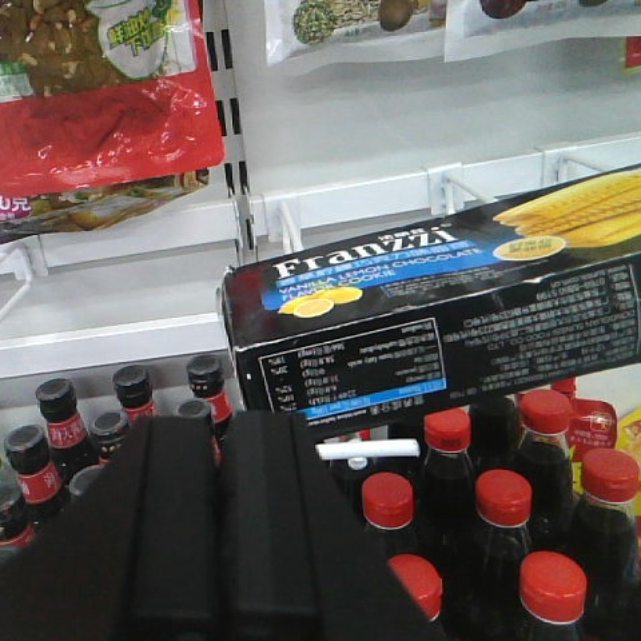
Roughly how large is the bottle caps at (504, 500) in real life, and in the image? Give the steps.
Physical size ~ 3.3 cm
Endpoints: (504, 469), (504, 526)
Apparent size = 526 - 469 = 57 px
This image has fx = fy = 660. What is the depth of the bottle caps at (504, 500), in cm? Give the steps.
Depth = focal length * physical size / apparent size = 660 * 3.3 / 57 = 38.2 cm
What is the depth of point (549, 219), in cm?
23.6
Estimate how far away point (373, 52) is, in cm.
43.4
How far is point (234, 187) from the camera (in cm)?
53.3
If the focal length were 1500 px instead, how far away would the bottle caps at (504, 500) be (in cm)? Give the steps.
Depth = focal length * physical size / apparent size = 1500 * 3.3 / 57 = 86.8 cm
